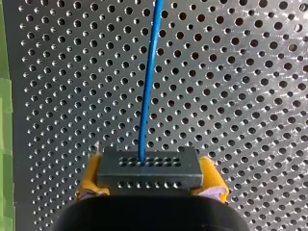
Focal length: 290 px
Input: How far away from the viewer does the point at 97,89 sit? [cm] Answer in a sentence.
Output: Along the camera's viewing axis, the point at 97,89 is 36.4 centimeters out.
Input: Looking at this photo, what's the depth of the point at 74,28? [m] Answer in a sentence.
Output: The depth of the point at 74,28 is 0.342 meters.
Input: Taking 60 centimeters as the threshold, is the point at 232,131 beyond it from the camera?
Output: no
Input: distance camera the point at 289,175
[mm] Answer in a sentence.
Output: The point at 289,175 has a depth from the camera of 366 millimeters.
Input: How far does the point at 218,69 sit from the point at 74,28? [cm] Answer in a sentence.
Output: The segment joining the point at 74,28 and the point at 218,69 has a length of 17.4 centimeters.
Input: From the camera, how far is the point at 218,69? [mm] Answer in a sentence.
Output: From where the picture was taken, the point at 218,69 is about 334 millimeters away.
